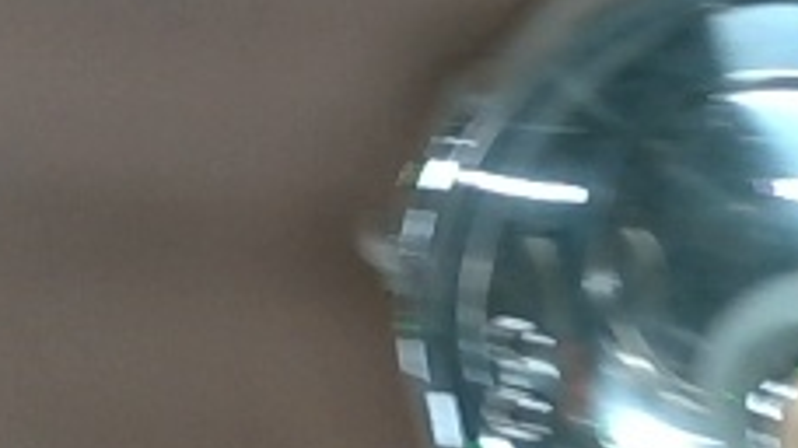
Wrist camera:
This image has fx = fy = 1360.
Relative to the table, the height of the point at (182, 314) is 0 cm.
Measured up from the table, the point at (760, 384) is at 17 cm.
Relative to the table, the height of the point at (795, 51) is 4 cm.
